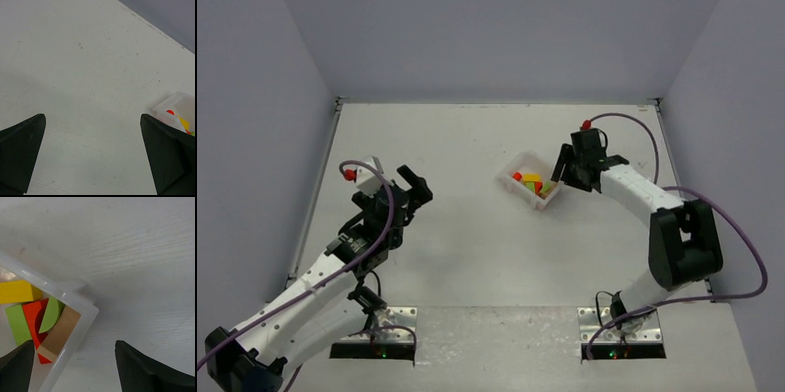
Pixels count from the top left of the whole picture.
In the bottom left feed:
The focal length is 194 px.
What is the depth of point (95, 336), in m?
0.23
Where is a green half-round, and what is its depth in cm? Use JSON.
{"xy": [50, 313], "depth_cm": 21.0}
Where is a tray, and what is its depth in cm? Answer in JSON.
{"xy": [79, 287], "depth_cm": 20.5}
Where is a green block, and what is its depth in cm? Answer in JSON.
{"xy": [16, 325], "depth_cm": 22.6}
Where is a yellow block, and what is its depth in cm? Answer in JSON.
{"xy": [17, 291], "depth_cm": 21.3}
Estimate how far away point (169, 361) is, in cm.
21.9
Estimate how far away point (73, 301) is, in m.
0.15
